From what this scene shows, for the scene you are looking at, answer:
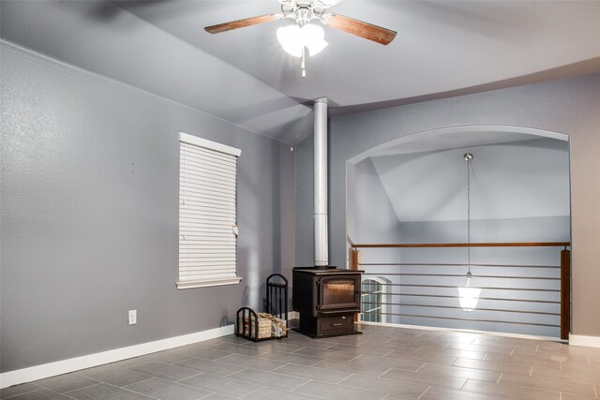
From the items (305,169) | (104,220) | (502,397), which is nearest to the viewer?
(502,397)

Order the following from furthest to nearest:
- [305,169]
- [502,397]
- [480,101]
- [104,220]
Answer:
[305,169] → [480,101] → [104,220] → [502,397]

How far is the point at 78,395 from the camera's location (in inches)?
117

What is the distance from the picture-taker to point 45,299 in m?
3.34

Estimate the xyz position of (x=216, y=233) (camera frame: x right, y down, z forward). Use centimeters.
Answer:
(-94, 38, 508)

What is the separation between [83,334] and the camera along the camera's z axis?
3.59 meters

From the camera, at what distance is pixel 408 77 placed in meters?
4.64

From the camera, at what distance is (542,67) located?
442 centimetres

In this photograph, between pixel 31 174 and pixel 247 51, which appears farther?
pixel 247 51

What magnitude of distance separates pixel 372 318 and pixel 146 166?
5.83 metres

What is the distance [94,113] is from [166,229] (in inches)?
50.4

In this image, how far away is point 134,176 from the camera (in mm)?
4145

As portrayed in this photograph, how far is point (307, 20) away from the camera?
116 inches

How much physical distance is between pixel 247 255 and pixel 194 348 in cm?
146

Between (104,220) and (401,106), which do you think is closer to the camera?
(104,220)

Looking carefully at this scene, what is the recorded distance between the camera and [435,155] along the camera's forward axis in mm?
7562

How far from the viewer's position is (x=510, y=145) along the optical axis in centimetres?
691

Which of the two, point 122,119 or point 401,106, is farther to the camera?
point 401,106

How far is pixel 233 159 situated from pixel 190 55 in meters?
1.56

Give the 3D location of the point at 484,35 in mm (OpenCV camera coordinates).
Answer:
(1509, -1351, 3697)

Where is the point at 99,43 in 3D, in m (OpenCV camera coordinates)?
(-1.58, -1.23, 3.55)

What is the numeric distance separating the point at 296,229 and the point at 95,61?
353cm

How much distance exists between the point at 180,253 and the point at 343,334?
6.53 feet
